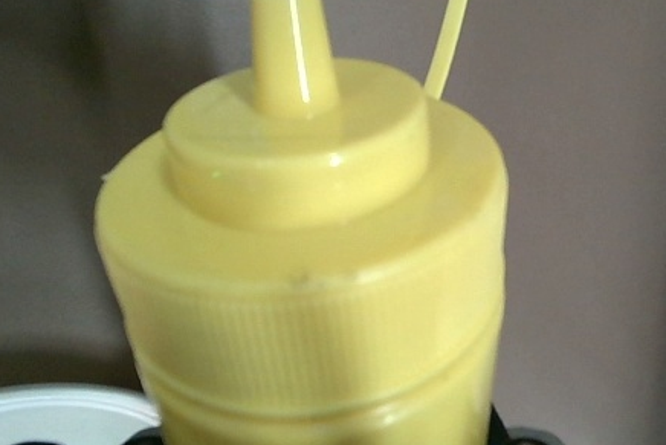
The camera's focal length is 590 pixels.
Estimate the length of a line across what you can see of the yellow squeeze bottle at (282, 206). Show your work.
Physical size: about 5.1 cm
Opposite edges: (98, 206), (504, 206)
Size in pixels = 504 - 98 = 406 px
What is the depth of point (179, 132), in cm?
7.2
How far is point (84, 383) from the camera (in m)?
0.237
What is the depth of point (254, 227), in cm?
6.8
